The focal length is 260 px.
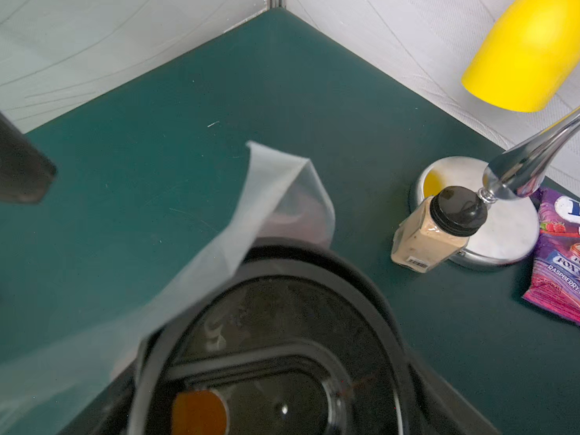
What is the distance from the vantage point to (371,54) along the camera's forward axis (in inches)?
19.81

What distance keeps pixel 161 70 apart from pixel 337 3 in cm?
34.8

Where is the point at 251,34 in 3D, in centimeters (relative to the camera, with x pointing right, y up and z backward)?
(-7.9, 34.6, -52.3)

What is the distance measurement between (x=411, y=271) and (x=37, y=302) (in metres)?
0.428

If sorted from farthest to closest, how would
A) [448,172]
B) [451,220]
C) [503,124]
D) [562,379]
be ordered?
1. [503,124]
2. [448,172]
3. [562,379]
4. [451,220]

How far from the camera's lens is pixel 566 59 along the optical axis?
0.252 meters

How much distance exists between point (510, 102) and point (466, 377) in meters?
0.262

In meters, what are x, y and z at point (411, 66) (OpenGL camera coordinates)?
(0.206, 0.242, -0.466)

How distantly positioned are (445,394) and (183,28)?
1.966 ft

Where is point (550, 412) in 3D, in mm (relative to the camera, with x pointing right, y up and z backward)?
(250, -176, -280)

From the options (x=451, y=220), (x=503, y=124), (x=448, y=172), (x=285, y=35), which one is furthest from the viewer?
(x=285, y=35)

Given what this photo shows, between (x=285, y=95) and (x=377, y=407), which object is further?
(x=285, y=95)

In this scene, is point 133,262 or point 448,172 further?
point 448,172

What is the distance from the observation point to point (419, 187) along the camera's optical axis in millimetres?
367

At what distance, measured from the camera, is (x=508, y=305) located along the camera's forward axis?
1.064 ft

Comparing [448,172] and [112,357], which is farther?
[448,172]

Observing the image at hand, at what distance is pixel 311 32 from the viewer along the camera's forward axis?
539 millimetres

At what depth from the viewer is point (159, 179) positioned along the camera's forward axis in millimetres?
355

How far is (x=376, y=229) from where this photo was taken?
353 mm

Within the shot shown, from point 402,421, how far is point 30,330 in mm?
362

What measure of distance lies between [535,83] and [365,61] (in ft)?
1.012

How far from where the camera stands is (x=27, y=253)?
0.294 m

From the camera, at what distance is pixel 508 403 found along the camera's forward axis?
280 mm
